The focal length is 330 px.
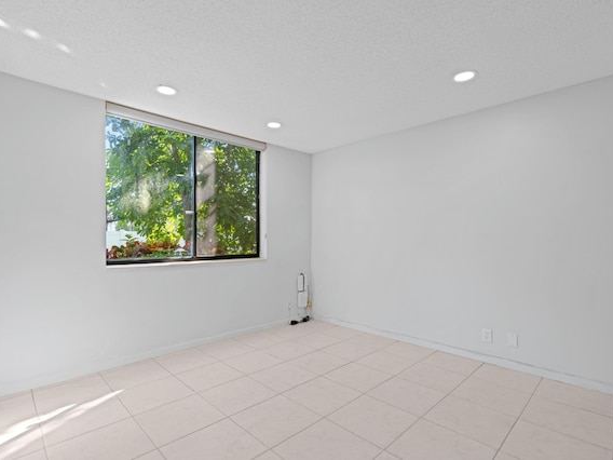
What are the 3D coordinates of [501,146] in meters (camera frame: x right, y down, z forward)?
(1.81, -0.78, 3.03)

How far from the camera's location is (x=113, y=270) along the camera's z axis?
9.79 ft

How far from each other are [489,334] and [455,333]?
31 centimetres

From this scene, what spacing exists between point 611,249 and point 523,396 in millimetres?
1302

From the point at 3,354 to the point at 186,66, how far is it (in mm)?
2531

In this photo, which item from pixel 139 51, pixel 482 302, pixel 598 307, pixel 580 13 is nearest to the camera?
pixel 580 13

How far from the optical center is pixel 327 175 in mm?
4570

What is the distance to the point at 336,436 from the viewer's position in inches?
77.5

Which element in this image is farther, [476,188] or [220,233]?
[220,233]

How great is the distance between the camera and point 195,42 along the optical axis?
2049 mm

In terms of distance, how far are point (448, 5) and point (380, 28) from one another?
1.21 feet

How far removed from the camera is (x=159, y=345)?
3278mm

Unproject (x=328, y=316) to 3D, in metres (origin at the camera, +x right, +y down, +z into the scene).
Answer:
(0.31, 1.20, 4.53)

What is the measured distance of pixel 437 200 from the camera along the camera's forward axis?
346 centimetres

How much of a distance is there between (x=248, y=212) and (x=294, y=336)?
166cm

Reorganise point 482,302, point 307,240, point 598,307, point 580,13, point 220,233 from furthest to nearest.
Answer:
point 307,240 > point 220,233 > point 482,302 > point 598,307 > point 580,13

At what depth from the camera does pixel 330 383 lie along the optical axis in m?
2.68

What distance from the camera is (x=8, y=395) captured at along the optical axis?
244 centimetres

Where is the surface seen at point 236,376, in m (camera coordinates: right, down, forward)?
(-0.60, 1.26, 2.81)

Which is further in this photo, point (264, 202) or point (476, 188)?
point (264, 202)

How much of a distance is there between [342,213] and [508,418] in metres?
2.79

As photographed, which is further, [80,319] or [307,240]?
[307,240]

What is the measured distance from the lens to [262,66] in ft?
7.68
